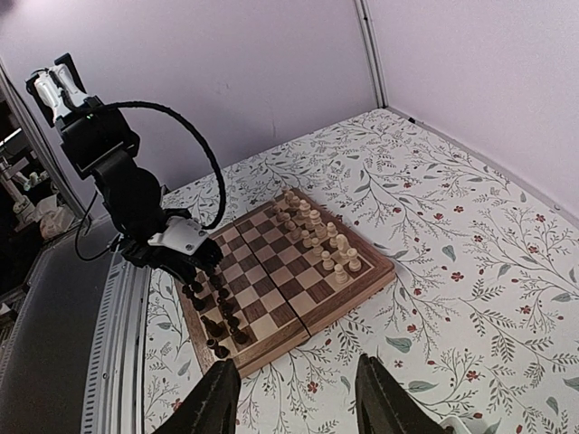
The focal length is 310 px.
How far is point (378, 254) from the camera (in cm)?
41.6
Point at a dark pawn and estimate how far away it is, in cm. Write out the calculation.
Location: (213, 329)
Edge pixels: (200, 320), (221, 334)
Apparent size = sqrt((221 - 200)**2 + (334 - 320)**2) = 25 px
True size ~ 3.3 cm
Depth = focal length * true size / apparent size = 310 * 3.3 / 25 = 40.9 cm
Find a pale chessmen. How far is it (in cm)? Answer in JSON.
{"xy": [355, 264], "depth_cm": 40.8}
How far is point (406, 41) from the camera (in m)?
0.650
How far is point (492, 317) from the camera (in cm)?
30.7
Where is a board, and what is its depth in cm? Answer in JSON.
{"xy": [288, 298], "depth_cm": 40.2}
